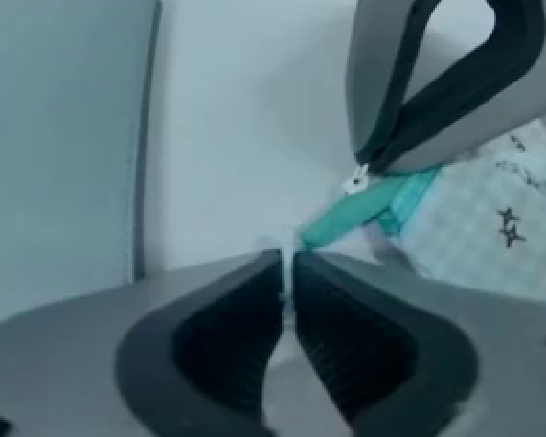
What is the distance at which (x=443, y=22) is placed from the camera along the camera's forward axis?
0.184 metres

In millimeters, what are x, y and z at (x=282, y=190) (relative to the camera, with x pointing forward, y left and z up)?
(127, -4, 12)

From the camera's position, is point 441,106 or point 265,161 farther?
point 265,161

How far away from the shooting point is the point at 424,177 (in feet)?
0.371

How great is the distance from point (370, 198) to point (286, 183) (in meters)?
0.037

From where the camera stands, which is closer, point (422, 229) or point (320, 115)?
point (422, 229)

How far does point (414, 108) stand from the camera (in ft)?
0.343

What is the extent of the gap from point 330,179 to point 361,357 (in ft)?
0.249

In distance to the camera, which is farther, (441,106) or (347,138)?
(347,138)

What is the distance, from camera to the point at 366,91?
0.094m

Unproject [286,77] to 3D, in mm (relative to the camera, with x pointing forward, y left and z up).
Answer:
(142, -7, 75)

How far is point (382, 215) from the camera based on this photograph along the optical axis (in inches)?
4.65

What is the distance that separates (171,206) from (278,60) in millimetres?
98

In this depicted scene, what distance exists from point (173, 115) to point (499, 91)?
0.137 metres

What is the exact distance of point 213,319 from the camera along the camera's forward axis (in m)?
0.077

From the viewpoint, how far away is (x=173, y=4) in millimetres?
144

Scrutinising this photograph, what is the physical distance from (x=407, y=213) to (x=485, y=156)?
0.054m

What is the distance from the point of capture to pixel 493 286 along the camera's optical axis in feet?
0.338

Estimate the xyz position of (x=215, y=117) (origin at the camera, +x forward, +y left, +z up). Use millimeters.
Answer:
(130, 28, 46)

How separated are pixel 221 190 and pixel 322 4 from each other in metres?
0.155

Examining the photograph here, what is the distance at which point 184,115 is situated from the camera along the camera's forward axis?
128 mm
